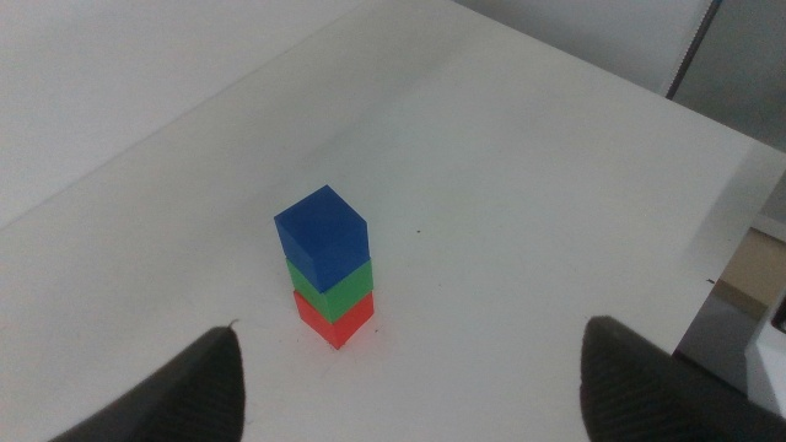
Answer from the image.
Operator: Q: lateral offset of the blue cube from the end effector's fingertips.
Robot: Left: 0.056 metres
